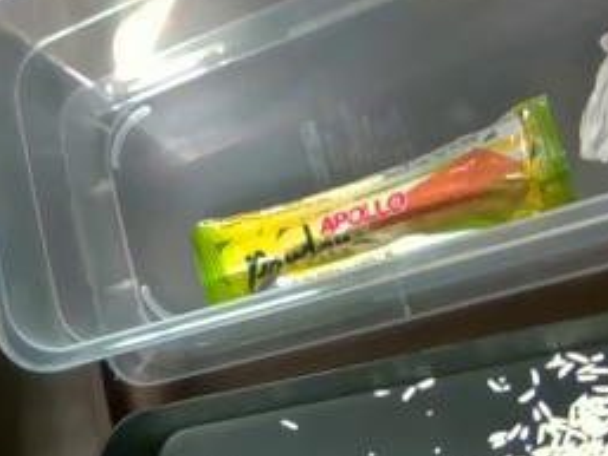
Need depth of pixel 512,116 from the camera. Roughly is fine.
roughly 0.29 m

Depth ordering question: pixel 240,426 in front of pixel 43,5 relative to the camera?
no

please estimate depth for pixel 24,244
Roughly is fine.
roughly 0.25 m

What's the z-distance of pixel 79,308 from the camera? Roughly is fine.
roughly 0.28 m

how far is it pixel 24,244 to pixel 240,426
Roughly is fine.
roughly 0.12 m

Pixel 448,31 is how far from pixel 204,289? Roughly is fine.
roughly 0.14 m

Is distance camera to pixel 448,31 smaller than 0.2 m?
no

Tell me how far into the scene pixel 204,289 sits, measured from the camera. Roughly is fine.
roughly 0.30 m

